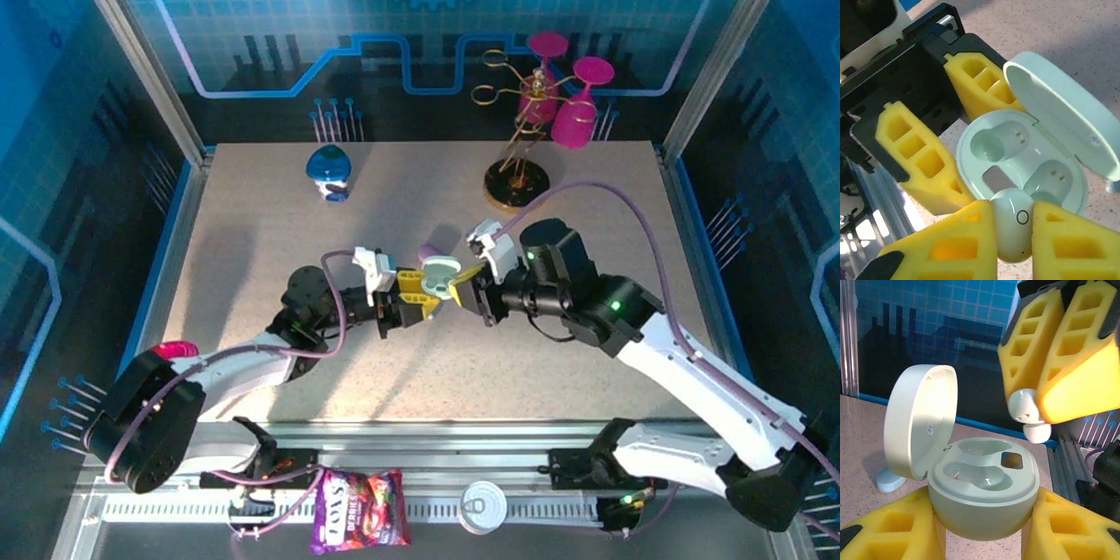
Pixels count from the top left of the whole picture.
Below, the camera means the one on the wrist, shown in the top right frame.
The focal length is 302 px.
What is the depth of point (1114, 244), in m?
0.07
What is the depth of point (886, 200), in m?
0.43
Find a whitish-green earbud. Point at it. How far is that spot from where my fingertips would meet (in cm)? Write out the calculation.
Where the fingertips would meet: pixel (1015, 218), depth: about 9.3 cm
Whitish-green earbud: pixel (1016, 221), depth: about 8.5 cm
Ahead = object depth - fingertip depth = 8.5 - 9.3 = -0.8 cm
Right of the fingertips: about 0.0 cm
Down from the fingertips: about -0.2 cm
Total distance = sqrt(ahead^2 + right^2 + down^2) = sqrt((-0.8)^2 + 0.0^2 + (-0.2)^2) = 0.8 cm
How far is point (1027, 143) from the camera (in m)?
0.12
